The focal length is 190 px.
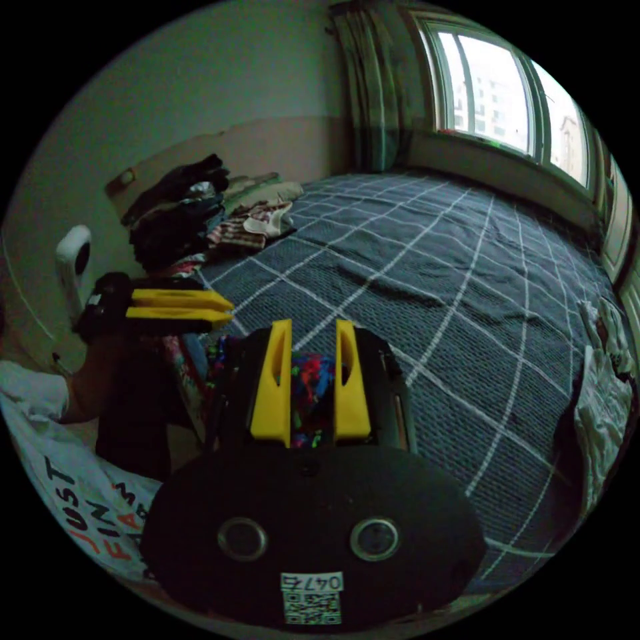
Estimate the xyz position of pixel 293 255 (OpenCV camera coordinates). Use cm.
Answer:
(-9.6, -25.5, 66.6)

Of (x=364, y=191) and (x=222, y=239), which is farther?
(x=364, y=191)

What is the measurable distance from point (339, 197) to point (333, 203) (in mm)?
159

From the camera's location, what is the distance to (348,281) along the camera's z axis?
1.752 feet

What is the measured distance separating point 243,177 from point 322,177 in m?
0.91

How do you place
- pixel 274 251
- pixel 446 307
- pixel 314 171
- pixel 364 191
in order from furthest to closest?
pixel 314 171, pixel 364 191, pixel 274 251, pixel 446 307

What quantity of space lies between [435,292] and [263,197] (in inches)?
41.53

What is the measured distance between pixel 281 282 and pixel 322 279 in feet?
0.42

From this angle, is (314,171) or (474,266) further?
(314,171)

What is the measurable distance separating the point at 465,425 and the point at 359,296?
392 millimetres

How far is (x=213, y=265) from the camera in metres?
0.73

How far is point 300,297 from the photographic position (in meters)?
0.52

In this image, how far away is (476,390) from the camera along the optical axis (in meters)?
0.30

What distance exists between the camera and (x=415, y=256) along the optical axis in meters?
0.57

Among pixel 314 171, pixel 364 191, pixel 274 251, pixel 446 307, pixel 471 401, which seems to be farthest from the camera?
pixel 314 171

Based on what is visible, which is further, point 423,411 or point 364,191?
point 364,191

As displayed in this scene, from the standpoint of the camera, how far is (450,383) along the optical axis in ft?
1.04

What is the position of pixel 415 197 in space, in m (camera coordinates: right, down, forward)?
(0.623, -0.825, 0.971)

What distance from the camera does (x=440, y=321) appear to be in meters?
0.41

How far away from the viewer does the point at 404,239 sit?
0.65 metres

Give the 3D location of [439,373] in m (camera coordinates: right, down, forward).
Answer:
(0.249, 0.103, 0.335)

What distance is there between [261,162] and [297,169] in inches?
15.59

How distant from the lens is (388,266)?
55.4 centimetres
